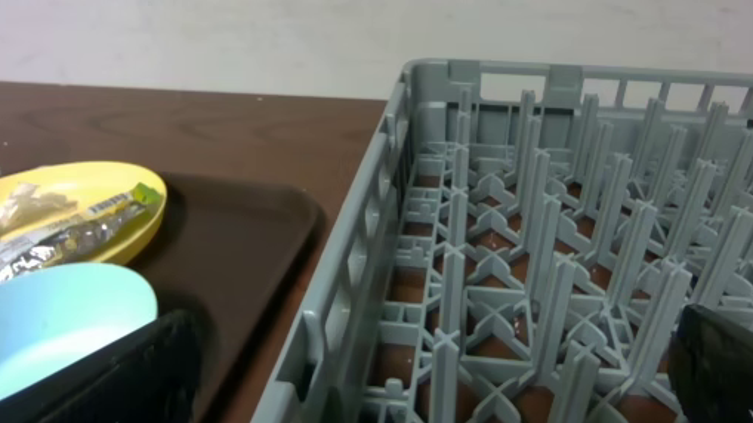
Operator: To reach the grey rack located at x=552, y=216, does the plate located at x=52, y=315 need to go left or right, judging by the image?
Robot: right
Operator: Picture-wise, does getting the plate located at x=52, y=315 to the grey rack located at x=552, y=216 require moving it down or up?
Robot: up
